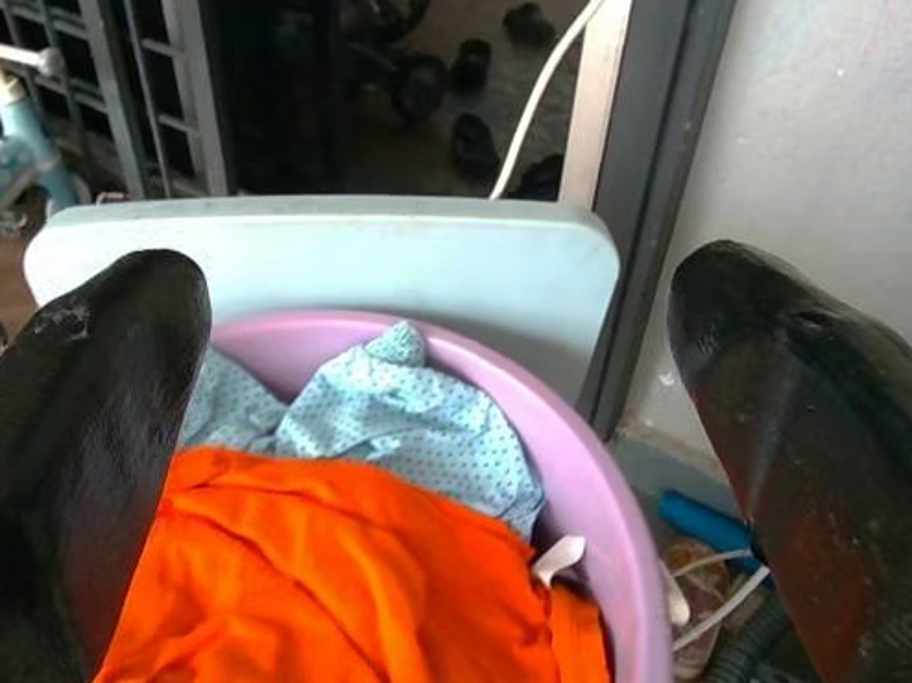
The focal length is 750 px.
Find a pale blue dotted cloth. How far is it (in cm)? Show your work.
Location: (381, 407)
Endpoints: (364, 461), (401, 321)
Size in pixels = √((401 − 364)² + (461 − 321)²) = 145 px
Actual size ≈ 8.4 cm
Distance from the camera = focal length × actual size ÷ size in pixels = 750 × 8.4 ÷ 145 = 43.4 cm
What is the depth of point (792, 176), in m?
0.755
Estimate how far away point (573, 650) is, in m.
0.341
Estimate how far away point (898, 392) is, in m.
0.065
